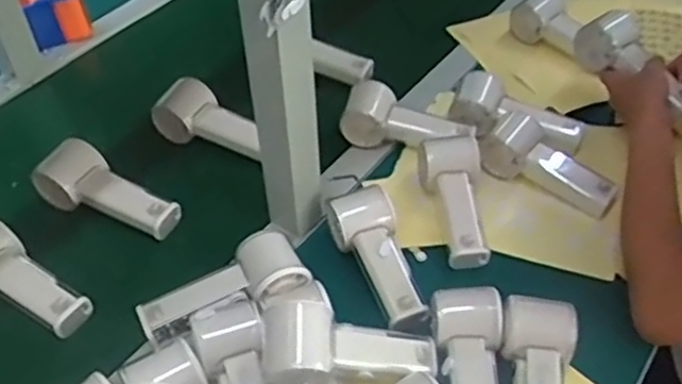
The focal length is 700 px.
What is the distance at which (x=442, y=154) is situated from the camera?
757 millimetres

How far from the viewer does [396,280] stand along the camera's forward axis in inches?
25.68

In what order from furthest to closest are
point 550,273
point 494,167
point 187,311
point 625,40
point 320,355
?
point 625,40 → point 494,167 → point 550,273 → point 187,311 → point 320,355

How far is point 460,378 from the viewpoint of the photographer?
1.906 feet

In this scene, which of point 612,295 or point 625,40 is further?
point 625,40

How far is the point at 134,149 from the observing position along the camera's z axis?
1.06 meters

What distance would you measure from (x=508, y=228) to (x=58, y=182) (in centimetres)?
47.5

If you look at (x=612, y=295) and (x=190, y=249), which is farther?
(x=190, y=249)

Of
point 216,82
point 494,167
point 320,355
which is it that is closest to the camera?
point 320,355

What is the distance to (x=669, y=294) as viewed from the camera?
1.976 feet

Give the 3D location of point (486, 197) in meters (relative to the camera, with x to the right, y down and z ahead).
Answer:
(0.162, 0.006, 0.775)

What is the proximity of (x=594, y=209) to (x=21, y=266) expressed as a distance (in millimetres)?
580

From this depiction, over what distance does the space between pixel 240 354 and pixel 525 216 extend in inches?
13.87

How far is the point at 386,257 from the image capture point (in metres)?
0.67

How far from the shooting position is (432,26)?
4.646ft

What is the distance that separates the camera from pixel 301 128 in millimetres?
643

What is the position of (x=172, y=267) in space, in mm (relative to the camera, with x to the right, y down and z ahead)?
(-226, 103, 954)

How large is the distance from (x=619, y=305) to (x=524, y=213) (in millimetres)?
144

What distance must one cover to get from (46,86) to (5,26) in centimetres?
9.9

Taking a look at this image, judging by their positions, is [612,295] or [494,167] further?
[494,167]

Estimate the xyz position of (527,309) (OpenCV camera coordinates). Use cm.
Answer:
(16.4, 10.3, 60.1)

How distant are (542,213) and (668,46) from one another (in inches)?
14.85

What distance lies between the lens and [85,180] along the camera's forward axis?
75.1 centimetres
